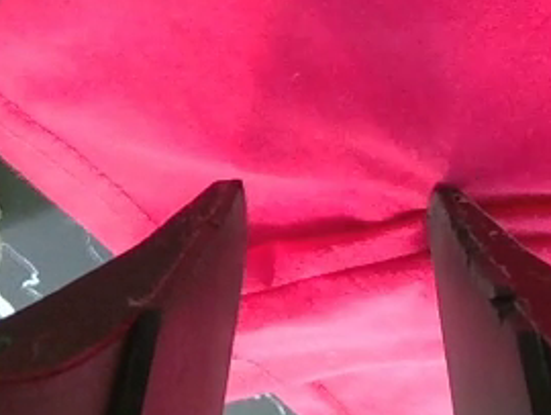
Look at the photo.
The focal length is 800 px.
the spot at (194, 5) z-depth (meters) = 0.13
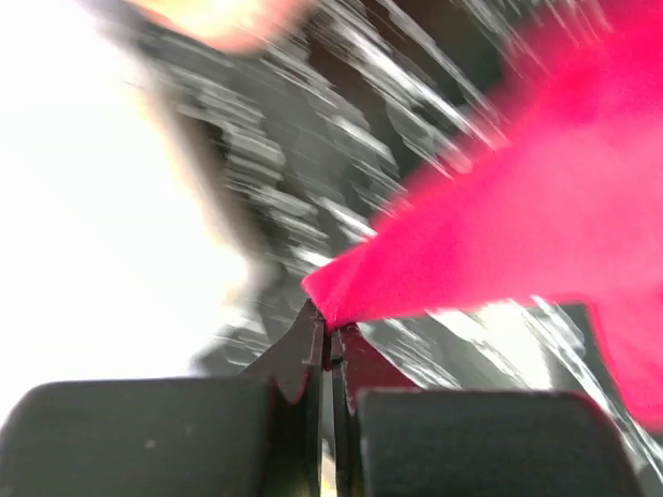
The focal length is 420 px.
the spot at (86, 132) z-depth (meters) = 0.51
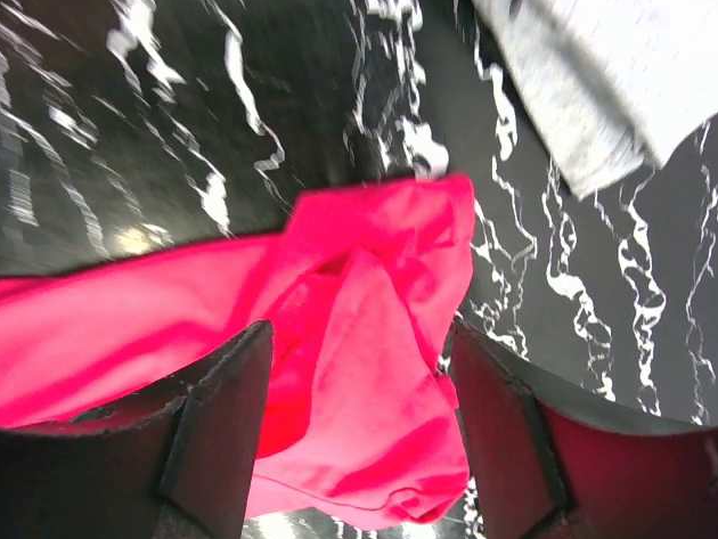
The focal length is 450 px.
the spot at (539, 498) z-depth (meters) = 0.08
